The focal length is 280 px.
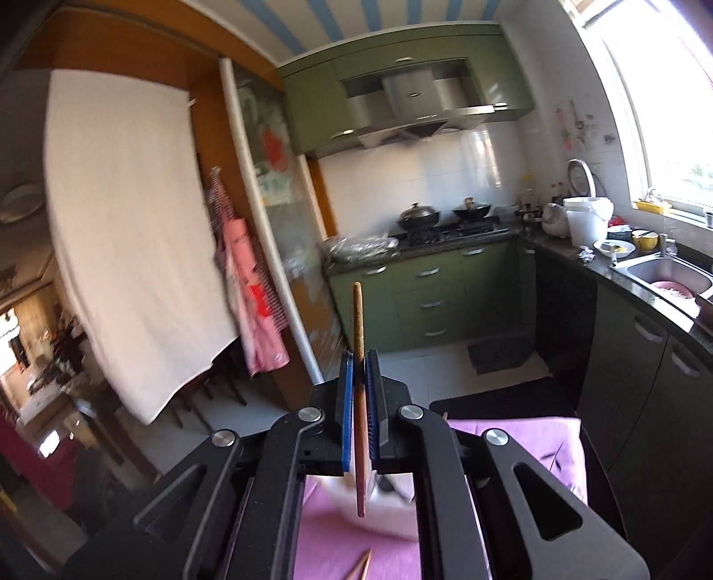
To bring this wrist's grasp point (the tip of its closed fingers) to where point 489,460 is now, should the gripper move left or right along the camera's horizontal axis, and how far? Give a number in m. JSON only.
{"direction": "right", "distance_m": 0.034}

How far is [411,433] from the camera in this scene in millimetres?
71

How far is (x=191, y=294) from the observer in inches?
41.97

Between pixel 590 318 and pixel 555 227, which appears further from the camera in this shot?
pixel 555 227

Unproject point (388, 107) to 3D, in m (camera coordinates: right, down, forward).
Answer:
(0.275, -1.478, 1.804)

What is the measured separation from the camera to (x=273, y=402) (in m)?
1.865

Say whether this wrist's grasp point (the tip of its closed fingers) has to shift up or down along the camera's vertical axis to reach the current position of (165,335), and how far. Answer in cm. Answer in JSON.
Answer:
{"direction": "down", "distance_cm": 12.6}

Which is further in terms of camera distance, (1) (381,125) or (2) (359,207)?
(2) (359,207)

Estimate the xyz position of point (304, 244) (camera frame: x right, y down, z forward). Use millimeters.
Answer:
(-303, -307, 1646)

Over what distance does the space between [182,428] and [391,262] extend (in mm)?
2053

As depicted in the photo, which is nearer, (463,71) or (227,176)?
(227,176)

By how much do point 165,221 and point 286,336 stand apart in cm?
82.0

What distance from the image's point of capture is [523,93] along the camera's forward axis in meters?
1.257

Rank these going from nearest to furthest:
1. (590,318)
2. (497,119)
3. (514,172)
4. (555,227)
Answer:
(590,318) < (555,227) < (497,119) < (514,172)

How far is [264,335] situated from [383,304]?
859mm

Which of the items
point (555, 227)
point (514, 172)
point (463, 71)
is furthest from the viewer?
point (514, 172)

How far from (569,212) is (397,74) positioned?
4.804 ft

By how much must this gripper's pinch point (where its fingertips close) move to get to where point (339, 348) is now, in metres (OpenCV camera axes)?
(-0.104, 0.338, 1.765)

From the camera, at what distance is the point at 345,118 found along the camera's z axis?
1.595 metres

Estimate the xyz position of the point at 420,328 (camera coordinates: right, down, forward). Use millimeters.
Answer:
(462, 234, 1871)

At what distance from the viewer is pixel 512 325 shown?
173.7 centimetres

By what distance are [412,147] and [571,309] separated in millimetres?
1656

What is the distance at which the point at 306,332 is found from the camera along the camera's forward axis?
144.5 cm

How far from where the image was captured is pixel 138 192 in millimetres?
796

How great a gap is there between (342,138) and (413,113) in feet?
1.720

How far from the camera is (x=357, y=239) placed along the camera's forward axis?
1.854m

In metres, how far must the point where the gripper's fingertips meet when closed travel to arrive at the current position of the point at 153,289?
1.071
